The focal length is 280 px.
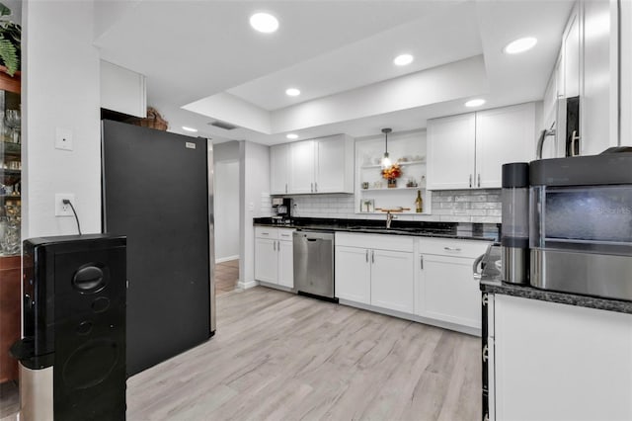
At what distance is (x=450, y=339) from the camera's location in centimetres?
262

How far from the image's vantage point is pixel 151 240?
2.11 meters

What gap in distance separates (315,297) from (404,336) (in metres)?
1.35

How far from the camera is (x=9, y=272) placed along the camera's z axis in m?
1.72

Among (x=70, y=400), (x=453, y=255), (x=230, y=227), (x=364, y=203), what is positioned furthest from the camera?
(x=230, y=227)

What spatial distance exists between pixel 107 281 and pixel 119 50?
5.16 ft

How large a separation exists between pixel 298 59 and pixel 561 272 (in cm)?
196

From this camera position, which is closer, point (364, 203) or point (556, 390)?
point (556, 390)

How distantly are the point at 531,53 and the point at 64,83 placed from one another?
2924 millimetres

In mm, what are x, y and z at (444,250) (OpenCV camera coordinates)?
(1271, 394, 2789)

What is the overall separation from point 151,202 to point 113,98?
0.80 metres

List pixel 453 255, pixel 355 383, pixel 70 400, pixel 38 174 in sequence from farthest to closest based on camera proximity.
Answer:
1. pixel 453 255
2. pixel 355 383
3. pixel 38 174
4. pixel 70 400

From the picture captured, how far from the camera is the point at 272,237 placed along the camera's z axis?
164 inches

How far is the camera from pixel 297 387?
1911 millimetres

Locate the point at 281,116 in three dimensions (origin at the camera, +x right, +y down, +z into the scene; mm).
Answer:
(-461, -1275, 3824)

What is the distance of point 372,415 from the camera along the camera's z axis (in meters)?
1.66

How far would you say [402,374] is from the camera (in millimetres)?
2066

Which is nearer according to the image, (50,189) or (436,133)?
(50,189)

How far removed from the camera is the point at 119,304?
135 centimetres

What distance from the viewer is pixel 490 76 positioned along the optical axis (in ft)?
7.19

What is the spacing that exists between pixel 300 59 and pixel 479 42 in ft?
4.84

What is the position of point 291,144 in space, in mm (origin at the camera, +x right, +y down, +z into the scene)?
(-375, -1018, 4383)
